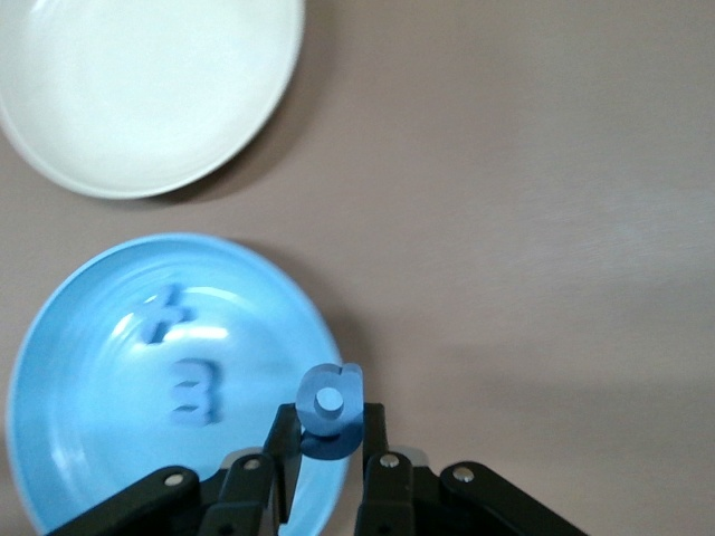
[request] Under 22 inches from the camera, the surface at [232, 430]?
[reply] Yes.
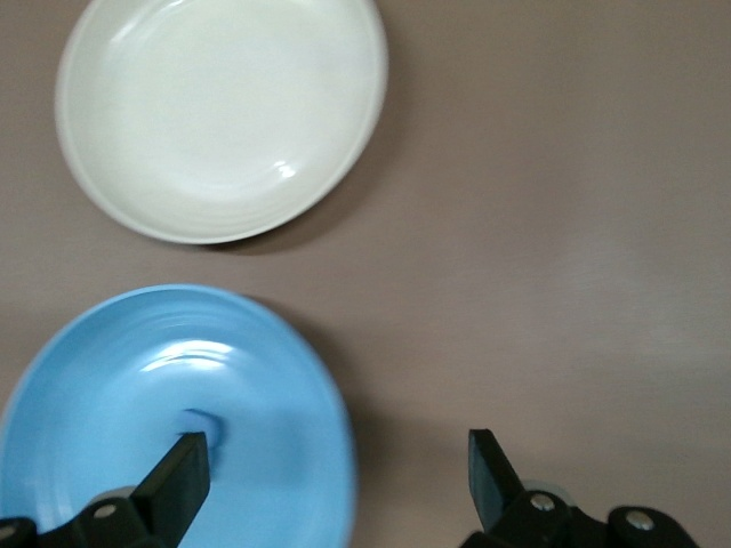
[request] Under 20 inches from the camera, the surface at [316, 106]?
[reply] Yes.
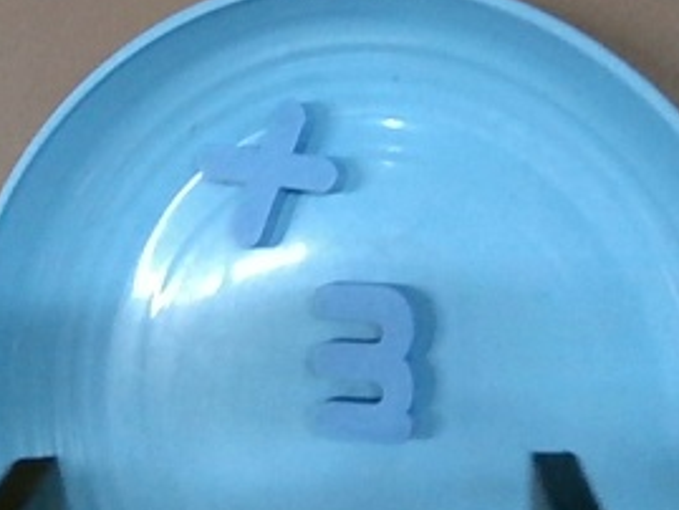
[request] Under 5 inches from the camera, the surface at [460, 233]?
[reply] No.
